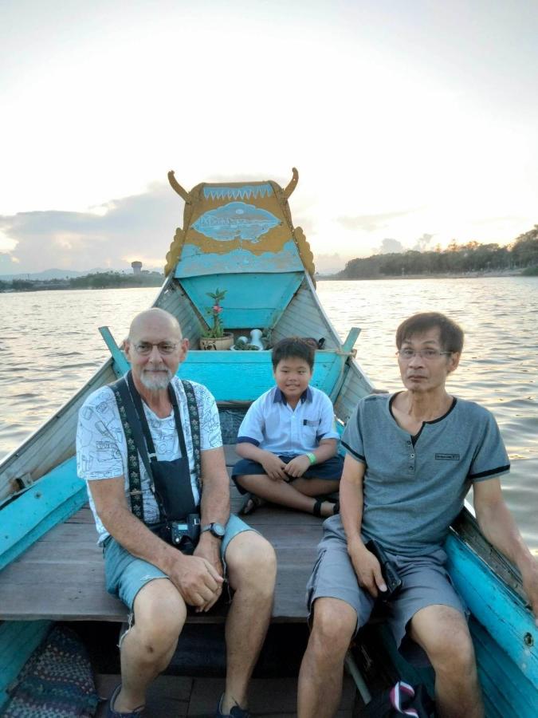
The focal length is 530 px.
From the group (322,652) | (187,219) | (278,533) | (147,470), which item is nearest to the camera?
(322,652)

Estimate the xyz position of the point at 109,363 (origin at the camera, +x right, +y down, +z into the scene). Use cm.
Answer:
(-115, 3, 379)

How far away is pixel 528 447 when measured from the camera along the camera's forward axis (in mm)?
5102

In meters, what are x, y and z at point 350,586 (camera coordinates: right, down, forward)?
(0.25, 0.71, 1.64)

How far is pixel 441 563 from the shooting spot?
5.73ft

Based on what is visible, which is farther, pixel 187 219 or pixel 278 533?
pixel 187 219

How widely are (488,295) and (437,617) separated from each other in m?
30.3

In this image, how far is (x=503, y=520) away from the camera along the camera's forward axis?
1631 mm

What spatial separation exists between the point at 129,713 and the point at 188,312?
16.2 feet

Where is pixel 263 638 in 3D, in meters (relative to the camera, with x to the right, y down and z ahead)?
(-0.02, 0.89, 1.68)

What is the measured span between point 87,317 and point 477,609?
25.6 meters

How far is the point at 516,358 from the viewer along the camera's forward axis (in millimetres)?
9695

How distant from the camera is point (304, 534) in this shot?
239 cm

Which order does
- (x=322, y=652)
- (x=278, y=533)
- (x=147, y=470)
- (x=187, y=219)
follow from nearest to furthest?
(x=322, y=652) → (x=147, y=470) → (x=278, y=533) → (x=187, y=219)

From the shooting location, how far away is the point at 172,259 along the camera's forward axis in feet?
20.0

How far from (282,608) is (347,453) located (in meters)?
0.57

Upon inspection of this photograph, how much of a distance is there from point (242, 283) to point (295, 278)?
63 centimetres

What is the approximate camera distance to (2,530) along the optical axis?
207cm

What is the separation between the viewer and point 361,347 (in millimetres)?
13266

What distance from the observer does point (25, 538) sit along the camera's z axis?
2.21 meters

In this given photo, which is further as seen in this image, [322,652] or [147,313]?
[147,313]

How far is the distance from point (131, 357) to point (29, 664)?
3.74ft

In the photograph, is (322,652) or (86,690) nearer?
(322,652)
